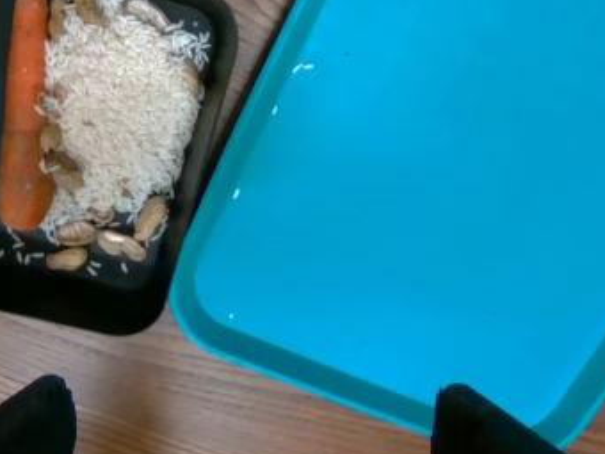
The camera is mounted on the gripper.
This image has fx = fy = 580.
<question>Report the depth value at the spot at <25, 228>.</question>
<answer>29.5 centimeters.</answer>
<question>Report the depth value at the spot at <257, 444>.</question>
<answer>39.6 centimeters.</answer>
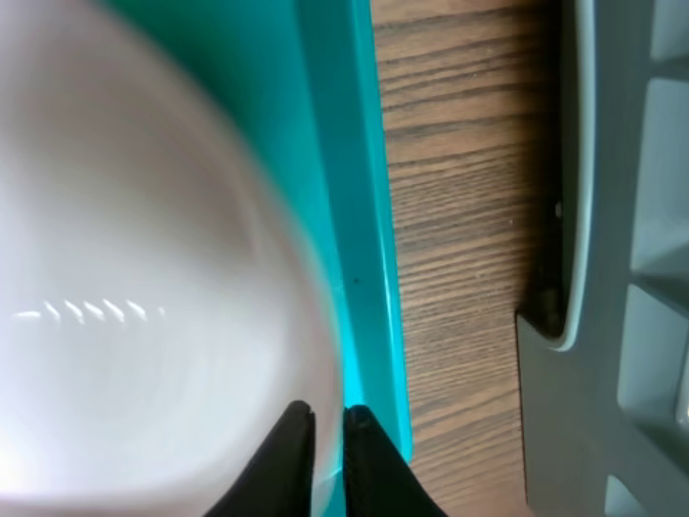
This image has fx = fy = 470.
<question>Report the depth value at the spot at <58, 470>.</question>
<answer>16.6 centimeters.</answer>
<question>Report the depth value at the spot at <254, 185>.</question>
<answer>14.0 centimeters.</answer>
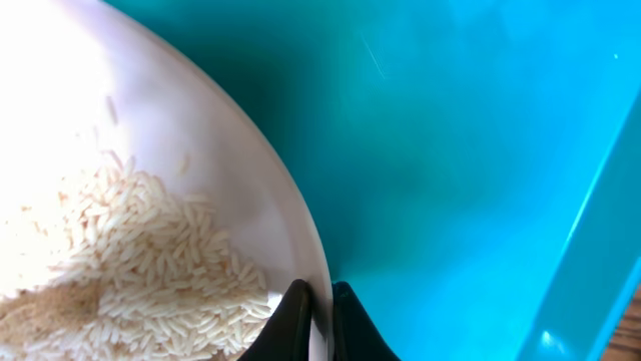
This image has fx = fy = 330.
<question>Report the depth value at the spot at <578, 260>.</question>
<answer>11.2 centimeters.</answer>
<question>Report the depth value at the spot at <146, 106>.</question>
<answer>8.1 centimeters.</answer>
